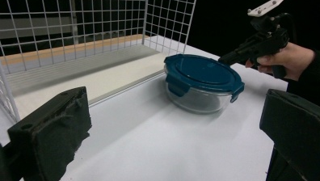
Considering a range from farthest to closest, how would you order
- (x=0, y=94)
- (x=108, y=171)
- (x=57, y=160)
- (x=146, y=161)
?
(x=0, y=94)
(x=146, y=161)
(x=108, y=171)
(x=57, y=160)

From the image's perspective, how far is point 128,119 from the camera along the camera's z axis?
0.947ft

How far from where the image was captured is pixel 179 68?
329 millimetres

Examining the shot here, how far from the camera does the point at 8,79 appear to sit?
300 millimetres

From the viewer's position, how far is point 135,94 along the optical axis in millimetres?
355

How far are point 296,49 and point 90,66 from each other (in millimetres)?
430

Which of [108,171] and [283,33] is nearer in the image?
[108,171]

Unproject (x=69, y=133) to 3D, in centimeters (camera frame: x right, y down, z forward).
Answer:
(-3.7, 1.8, 7.1)

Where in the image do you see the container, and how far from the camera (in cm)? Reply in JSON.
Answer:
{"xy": [201, 82], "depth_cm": 30.1}

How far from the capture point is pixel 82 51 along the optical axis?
1.535 ft

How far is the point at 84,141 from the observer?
0.239 metres

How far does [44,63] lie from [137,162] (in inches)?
12.38

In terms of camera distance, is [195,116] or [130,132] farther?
[195,116]

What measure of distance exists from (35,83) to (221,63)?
0.365 metres

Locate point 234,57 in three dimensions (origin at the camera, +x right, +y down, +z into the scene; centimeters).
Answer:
(16.2, -7.2, 38.3)

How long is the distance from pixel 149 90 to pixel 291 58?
11.68 inches

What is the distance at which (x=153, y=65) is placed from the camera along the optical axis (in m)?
0.449

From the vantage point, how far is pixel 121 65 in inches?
16.64
